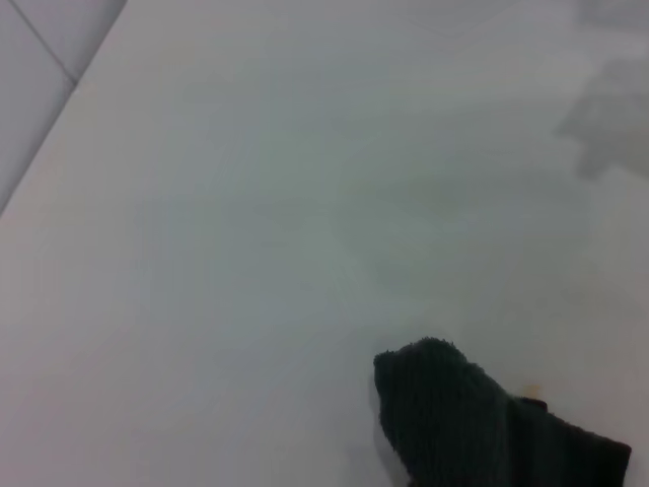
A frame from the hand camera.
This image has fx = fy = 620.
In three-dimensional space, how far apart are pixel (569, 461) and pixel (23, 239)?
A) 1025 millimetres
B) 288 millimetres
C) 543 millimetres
B) 288 millimetres
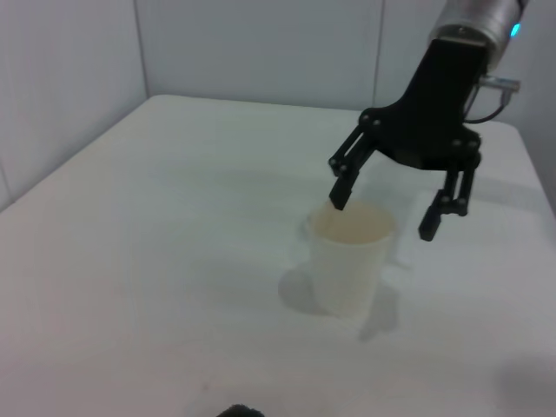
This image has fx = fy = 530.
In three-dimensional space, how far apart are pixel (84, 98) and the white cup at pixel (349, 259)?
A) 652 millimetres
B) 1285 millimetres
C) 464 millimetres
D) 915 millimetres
C) 464 millimetres
